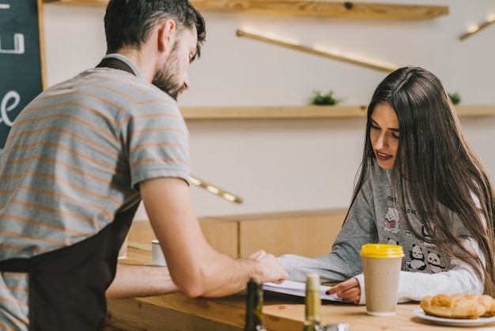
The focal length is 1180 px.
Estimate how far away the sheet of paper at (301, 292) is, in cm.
259.0
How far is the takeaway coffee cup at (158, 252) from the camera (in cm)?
294.0
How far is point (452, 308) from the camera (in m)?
2.35
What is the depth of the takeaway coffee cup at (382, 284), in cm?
243.6
